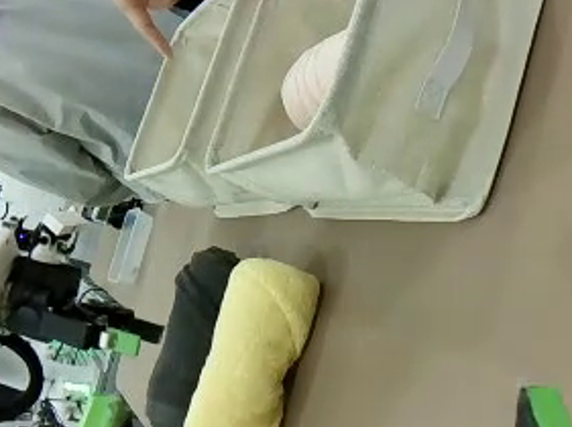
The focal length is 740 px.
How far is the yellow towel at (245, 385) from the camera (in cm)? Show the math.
Actual size ≈ 6.9 cm
Endpoints: (203, 373), (281, 396)
Size in pixels = √((281 - 203)² + (396 - 373)²) = 81 px
Depth = focal length · actual size / size in pixels = 740 · 6.9 / 81 = 63.0 cm
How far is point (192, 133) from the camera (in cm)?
68.3
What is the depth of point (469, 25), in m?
0.462
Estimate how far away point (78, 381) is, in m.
2.095
